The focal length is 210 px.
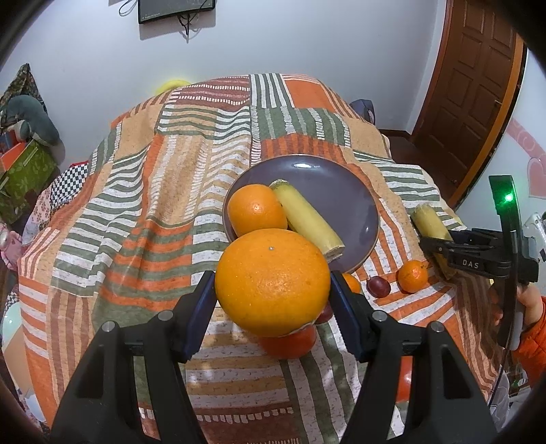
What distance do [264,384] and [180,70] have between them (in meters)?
1.309

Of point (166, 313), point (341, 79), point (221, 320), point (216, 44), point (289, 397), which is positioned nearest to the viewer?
point (166, 313)

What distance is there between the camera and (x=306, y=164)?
0.300 metres

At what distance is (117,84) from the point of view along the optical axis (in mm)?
739

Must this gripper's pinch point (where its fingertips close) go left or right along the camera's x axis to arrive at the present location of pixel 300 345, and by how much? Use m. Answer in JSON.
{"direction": "right", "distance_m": 0.020}

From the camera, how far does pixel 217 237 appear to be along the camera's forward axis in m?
0.224

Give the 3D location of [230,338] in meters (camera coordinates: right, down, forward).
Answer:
(-0.038, 0.105, 0.162)

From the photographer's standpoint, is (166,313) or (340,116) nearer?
(166,313)

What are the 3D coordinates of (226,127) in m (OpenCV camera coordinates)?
(-0.095, -0.188, 0.390)

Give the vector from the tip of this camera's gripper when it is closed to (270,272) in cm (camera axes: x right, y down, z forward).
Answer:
(-0.1, -1.1, -3.6)

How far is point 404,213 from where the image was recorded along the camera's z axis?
0.858ft

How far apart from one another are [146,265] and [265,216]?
0.151 metres

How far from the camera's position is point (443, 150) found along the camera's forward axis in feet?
4.577

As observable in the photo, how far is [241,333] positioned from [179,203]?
19.4 cm

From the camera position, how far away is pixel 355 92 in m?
1.301

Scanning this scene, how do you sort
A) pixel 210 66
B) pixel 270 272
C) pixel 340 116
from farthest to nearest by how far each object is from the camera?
pixel 210 66, pixel 340 116, pixel 270 272

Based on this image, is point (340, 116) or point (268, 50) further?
point (268, 50)

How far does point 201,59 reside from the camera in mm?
857

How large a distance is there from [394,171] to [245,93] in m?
0.395

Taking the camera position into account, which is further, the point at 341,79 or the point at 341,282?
the point at 341,79

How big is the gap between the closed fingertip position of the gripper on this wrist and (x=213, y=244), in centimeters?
10.9

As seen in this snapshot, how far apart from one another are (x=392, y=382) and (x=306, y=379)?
12.4 cm

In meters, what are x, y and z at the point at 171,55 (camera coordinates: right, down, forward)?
(-0.550, -0.889, 0.767)

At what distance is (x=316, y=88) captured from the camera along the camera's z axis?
51.7 centimetres

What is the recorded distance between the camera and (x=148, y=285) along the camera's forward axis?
0.642 ft

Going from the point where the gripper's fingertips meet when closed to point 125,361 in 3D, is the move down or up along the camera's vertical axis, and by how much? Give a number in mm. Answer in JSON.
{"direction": "down", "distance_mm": 19}

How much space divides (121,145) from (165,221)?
10.51 inches
